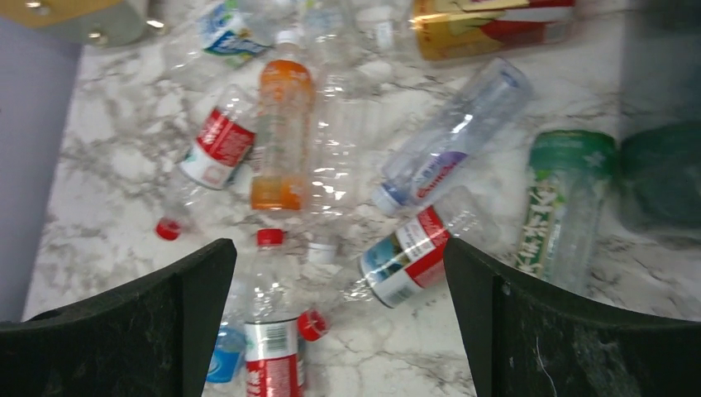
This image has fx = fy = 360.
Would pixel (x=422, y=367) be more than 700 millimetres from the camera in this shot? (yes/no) no
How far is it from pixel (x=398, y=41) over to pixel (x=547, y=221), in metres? 0.234 metres
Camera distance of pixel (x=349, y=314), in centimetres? 40.7 centimetres
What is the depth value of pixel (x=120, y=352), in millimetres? 75 millimetres
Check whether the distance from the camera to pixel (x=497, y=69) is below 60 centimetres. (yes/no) yes
